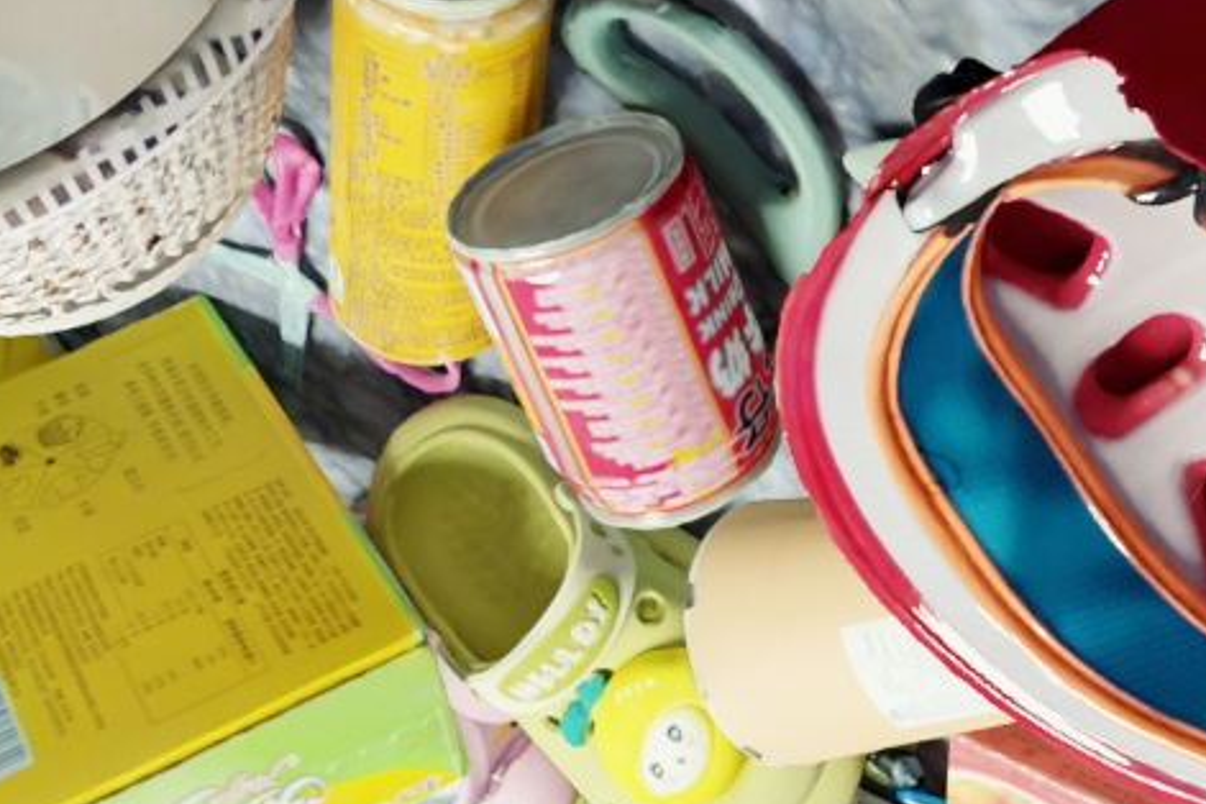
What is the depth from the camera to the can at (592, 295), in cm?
61.8
